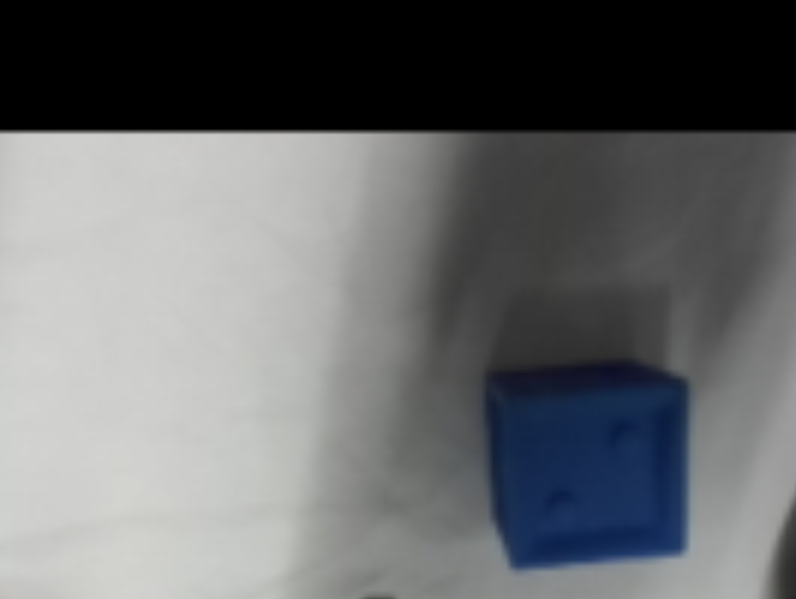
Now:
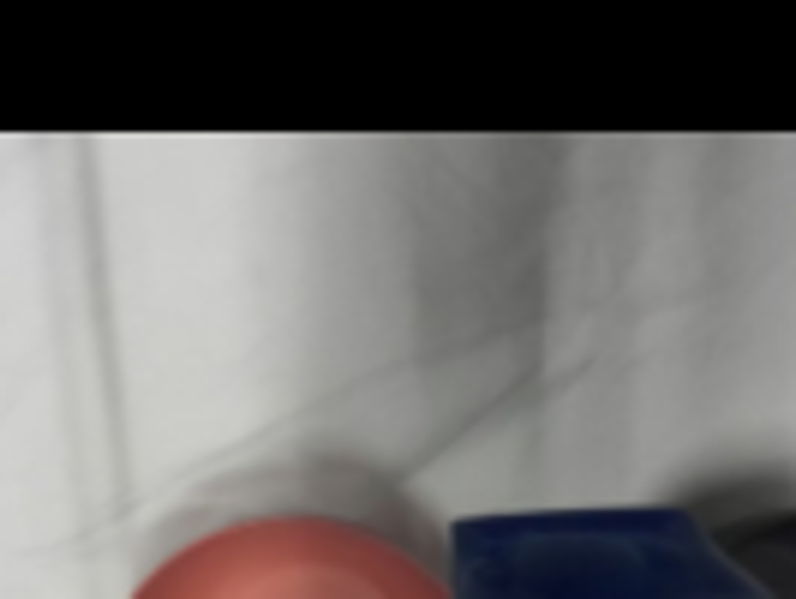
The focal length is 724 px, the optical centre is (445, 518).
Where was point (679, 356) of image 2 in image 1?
[493, 592]
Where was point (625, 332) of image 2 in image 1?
[432, 549]
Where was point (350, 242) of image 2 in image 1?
[93, 358]
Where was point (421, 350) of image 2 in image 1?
[167, 511]
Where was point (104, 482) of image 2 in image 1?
out of view
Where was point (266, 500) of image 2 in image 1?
out of view
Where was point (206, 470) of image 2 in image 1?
out of view
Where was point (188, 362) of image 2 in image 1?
out of view
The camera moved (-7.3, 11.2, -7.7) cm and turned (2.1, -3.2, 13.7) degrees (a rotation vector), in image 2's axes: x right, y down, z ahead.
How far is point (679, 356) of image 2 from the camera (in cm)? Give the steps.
Same point in image 1: (493, 592)
Lens distortion: small
Corrected for the turn = (493, 592) rotated by (-2.1, 3.2, -13.7) degrees = (553, 601)
Shift in y = 601 - 356 = 245 px
Pixels from centre = 601 - 518 = 83 px
Depth = (focal length * move down - pixels from centre * move ahead) / shift = (724 * 11.2 - 83 * (-7.7)) / 245 = (8108.8 - (-639.1)) / 245 = 8747.9 / 245 = 35.7 cm
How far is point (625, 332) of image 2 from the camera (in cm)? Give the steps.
Same point in image 1: (432, 549)
Lens distortion: small
Corrected for the turn = (432, 549) rotated by (-2.1, 3.2, -13.7) degrees = (483, 573)
Shift in y = 573 - 332 = 241 px
Pixels from centre = 573 - 518 = 55 px
Depth = (focal length * move down - pixels from centre * move ahead) / shift = (724 * 11.2 - 55 * (-7.7)) / 241 = (8108.8 - (-423.5)) / 241 = 8532.3 / 241 = 35.4 cm
